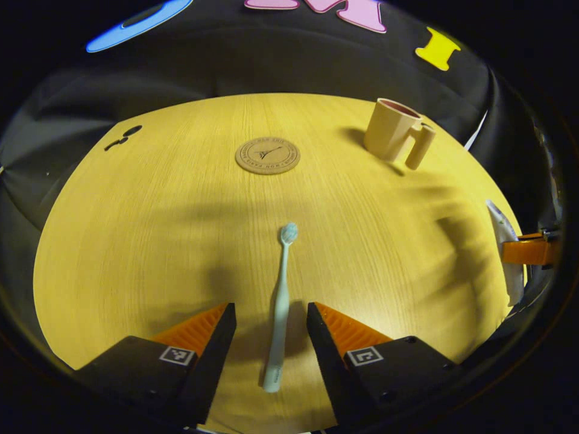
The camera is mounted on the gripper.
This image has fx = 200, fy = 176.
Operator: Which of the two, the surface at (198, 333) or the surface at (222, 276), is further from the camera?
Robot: the surface at (222, 276)
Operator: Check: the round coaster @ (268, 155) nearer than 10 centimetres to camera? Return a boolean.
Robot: false
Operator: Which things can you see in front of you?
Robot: I see a toothbrush, a mug, a round coaster, a wooden table, black and orange grippers, and colorful letters on a dark backdrop.
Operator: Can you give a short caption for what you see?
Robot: A gripper reaches toward a toothbrush on a round wooden table with a mug and a coaster.
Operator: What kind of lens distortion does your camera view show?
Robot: Wide-angle fisheye distortion
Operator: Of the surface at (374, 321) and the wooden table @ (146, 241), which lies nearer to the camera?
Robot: the surface at (374, 321)
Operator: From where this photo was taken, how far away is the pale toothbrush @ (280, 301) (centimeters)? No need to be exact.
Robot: 14 centimetres
